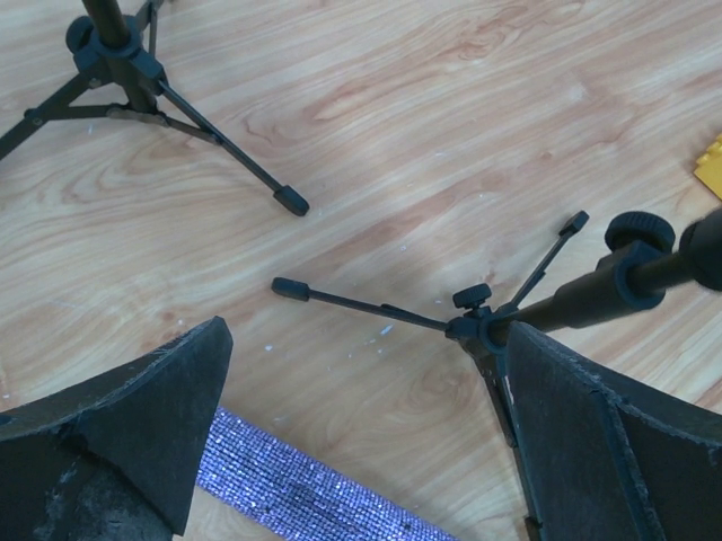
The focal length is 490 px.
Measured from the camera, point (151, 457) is four inches away.
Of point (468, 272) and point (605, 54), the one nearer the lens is point (468, 272).
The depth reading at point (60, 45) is twelve inches.
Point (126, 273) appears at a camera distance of eleven inches.
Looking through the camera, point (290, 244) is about twelve inches away.
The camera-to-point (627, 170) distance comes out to fourteen inches.
